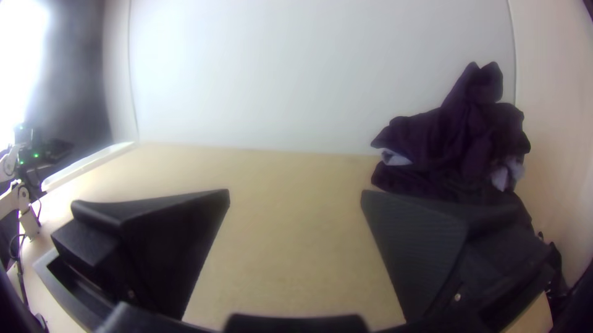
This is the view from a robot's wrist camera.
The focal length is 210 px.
By my estimate, the spot at (374, 271) is 21 cm from the camera.
The camera sees the spot at (378, 180) at a depth of 39 cm.
The depth of the spot at (388, 302) is 16 cm.
Between the spot at (422, 74) and the spot at (455, 114), the one closer to the camera is the spot at (455, 114).
The spot at (194, 164) sits deeper in the scene than the spot at (459, 214), by 52 cm.
